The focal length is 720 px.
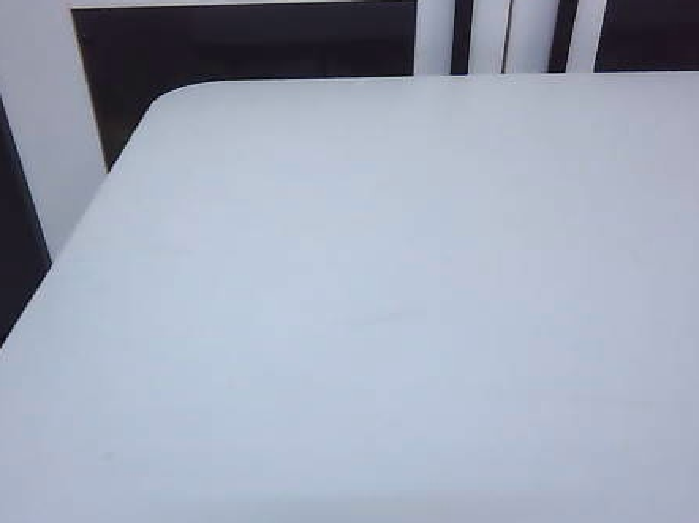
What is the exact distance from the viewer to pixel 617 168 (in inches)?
15.81

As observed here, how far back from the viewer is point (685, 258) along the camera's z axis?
1.063ft

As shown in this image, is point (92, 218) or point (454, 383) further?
point (92, 218)

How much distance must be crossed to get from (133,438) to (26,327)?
0.277ft

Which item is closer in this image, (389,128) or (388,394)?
(388,394)

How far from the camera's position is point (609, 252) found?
33.0 centimetres

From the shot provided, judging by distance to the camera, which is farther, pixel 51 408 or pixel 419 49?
pixel 419 49

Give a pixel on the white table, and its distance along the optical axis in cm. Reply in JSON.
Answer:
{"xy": [396, 332], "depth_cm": 28.1}

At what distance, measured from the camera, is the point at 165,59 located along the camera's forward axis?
0.57 m

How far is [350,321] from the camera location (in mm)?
287

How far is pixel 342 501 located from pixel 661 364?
5.15 inches

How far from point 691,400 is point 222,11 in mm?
435

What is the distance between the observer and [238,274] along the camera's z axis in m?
0.32

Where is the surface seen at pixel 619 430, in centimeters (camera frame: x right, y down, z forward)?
(8.8, 5.5, 23.7)

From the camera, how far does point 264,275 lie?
12.43 inches

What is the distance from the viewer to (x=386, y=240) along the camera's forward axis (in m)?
0.34

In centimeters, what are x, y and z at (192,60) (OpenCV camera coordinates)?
(-12.3, -15.7, 56.7)

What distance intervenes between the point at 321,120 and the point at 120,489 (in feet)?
0.99
